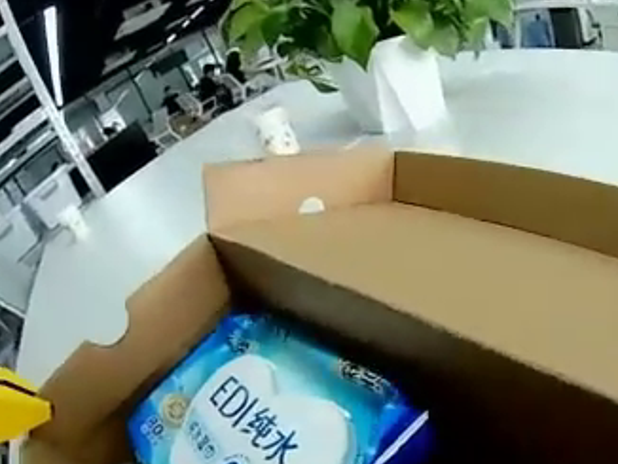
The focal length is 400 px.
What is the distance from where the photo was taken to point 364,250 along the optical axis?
169 mm

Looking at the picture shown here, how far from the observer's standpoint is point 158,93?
5628 millimetres

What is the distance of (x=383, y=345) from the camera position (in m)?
0.125

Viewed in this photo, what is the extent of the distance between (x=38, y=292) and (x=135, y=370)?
72.3 cm

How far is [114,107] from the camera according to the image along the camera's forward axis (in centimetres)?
534.5

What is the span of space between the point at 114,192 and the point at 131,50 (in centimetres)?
521.6

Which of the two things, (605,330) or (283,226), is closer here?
(605,330)

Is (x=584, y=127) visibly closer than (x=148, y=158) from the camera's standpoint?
Yes

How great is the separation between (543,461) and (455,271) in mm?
76

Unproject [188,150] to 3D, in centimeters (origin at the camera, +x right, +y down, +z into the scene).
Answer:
(-37.5, -26.3, 120.2)

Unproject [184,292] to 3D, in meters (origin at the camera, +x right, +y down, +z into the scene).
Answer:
(-0.071, 0.032, 0.218)

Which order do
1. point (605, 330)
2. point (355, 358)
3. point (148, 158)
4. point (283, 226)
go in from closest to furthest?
1. point (605, 330)
2. point (355, 358)
3. point (283, 226)
4. point (148, 158)

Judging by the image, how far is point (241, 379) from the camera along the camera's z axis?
173mm

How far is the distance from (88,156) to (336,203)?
2503 mm

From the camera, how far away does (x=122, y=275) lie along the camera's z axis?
1.723 ft

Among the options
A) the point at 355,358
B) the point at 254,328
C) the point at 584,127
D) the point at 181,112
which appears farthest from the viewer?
the point at 181,112

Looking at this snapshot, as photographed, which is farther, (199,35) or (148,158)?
(199,35)

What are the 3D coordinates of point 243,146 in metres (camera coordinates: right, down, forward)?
(-0.141, -0.185, 0.843)

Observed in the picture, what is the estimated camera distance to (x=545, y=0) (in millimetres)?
2604

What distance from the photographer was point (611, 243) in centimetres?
17.5

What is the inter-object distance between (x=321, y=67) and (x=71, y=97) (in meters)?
6.080

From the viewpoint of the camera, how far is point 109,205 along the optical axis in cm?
111.3

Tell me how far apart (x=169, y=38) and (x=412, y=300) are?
6.553m
